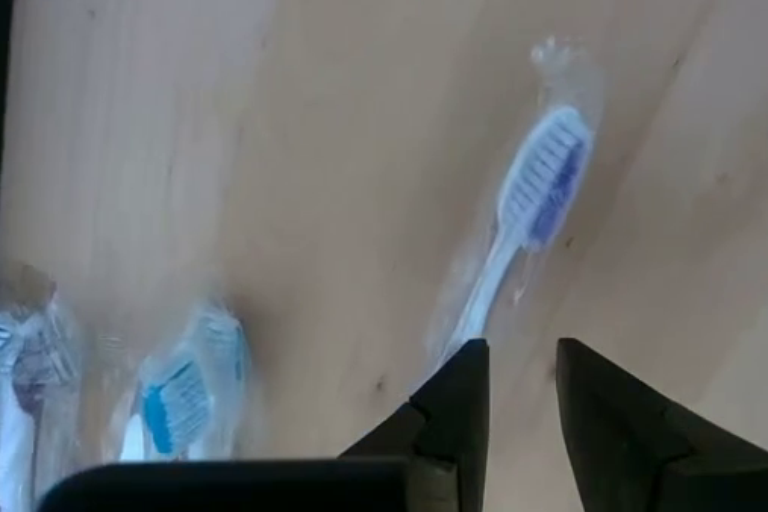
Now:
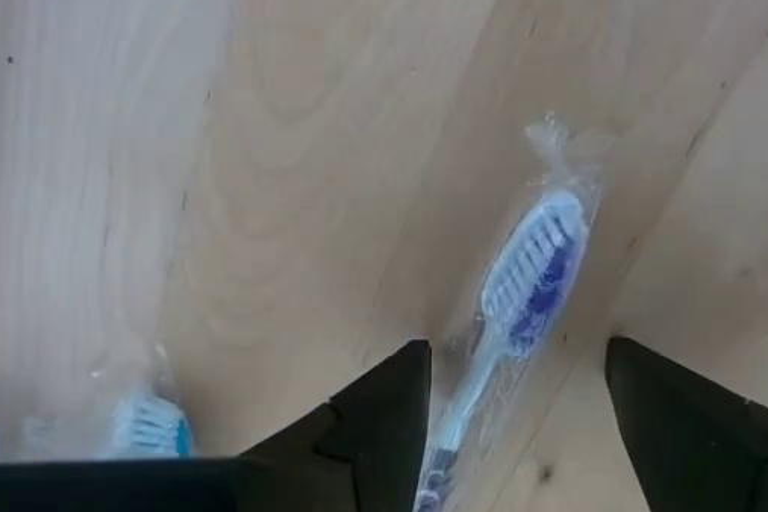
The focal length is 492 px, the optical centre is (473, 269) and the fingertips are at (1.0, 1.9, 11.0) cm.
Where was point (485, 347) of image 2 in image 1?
[504, 242]
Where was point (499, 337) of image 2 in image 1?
[518, 231]
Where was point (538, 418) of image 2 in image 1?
[550, 310]
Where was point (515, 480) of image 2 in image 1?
[528, 376]
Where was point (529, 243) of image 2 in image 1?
[542, 151]
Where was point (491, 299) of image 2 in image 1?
[509, 200]
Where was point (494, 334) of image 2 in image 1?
[513, 229]
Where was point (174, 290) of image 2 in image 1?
[231, 210]
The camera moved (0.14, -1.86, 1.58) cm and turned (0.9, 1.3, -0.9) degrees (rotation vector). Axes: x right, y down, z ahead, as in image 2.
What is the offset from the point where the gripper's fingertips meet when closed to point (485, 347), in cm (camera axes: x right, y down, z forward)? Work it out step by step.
In image 1: (504, 242)
Lens distortion: small
With the camera's turn undone = (504, 242) rotated by (-0.9, -1.3, 0.9) degrees = (493, 250)
Disparity in y = 250 - 347 = -97 px
Pixels from centre = 250 - 269 = -19 px
Depth = (focal length * move down - pixels from centre * move ahead) / disparity = (492 * (-1.86) - (-19) * 1.58) / (-97) = (-915.12 - (-30.02)) / (-97) = -885.1 / (-97) = 9.1 cm
Right of the camera = (x - centre x) * depth / focal length = (485 - 473) * 9.1 / 492 = 0.2 cm
Down from the camera = (y - centre y) * depth / focal length = (347 - 269) * 9.1 / 492 = 1.4 cm
Offset = (right, down, depth) - fingertips = (0.2, 1.4, 9.1) - (1.0, 1.9, 11.0) = (-0.8, -0.5, -1.9) cm
Between the fingers? maybe
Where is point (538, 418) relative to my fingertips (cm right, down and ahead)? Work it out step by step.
In image 1: (550, 310)
Lens distortion: small
With the camera's turn undone = (550, 310) rotated by (-0.9, -1.3, 0.9) degrees = (538, 319)
Disparity in y = 319 - 418 = -99 px
Pixels from centre = 319 - 269 = 50 px
Depth = (focal length * move down - pixels from centre * move ahead) / disparity = (492 * (-1.86) - 50 * 1.58) / (-99) = (-915.12 - 79) / (-99) = -994.12 / (-99) = 10.0 cm
Right of the camera = (x - centre x) * depth / focal length = (538 - 473) * 10.0 / 492 = 1.3 cm
Down from the camera = (y - centre y) * depth / focal length = (418 - 269) * 10.0 / 492 = 3.0 cm
Offset = (right, down, depth) - fingertips = (1.3, 3.0, 10.0) - (1.0, 1.9, 11.0) = (0.3, 1.1, -1.0) cm
Between the fingers? yes
